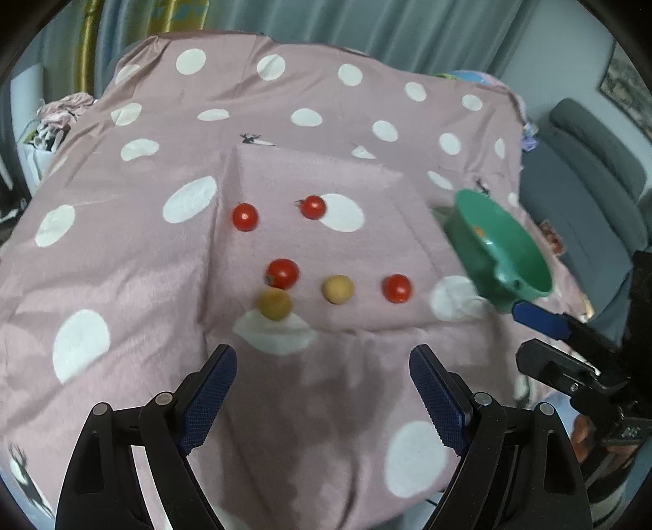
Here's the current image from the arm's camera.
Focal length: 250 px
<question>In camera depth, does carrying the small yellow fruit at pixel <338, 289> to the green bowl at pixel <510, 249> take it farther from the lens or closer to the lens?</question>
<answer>farther</answer>
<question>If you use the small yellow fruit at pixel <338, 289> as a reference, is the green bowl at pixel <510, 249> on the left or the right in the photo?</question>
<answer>right</answer>
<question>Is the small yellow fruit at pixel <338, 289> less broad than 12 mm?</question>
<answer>no</answer>
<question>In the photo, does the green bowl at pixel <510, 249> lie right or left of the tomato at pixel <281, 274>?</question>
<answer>right</answer>
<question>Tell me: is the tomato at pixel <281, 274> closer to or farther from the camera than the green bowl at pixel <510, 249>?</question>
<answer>closer</answer>
